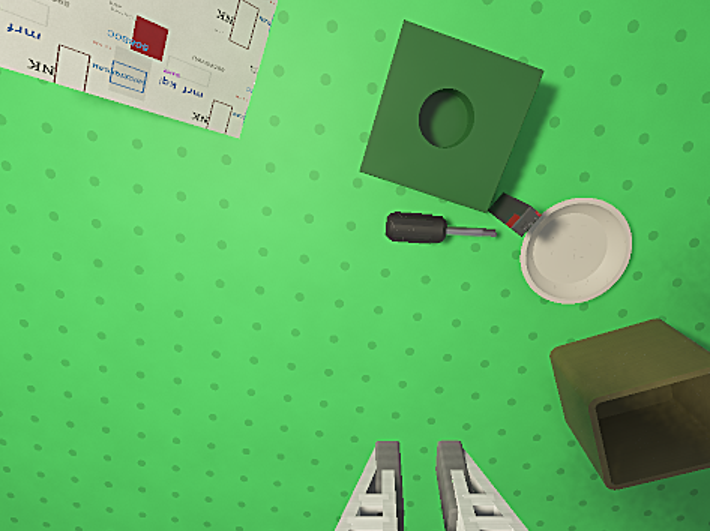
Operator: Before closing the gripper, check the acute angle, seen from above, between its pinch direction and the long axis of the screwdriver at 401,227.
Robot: approx. 4°
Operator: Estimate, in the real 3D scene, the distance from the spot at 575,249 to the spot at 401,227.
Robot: approx. 12.7 centimeters
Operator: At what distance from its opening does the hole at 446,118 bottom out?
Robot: approx. 2.1 centimeters
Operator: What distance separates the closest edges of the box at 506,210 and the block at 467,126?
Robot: approx. 1.0 centimeters
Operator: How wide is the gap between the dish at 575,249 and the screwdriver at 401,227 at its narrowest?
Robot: approx. 1.9 centimeters
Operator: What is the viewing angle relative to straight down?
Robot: approx. 17°
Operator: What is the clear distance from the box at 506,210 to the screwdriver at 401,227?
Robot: approx. 0.6 centimeters
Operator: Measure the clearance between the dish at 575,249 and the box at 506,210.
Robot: approx. 1.8 centimeters
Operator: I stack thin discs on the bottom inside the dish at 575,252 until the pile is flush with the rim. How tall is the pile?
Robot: approx. 1.0 centimeters
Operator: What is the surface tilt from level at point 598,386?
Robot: approx. 90°
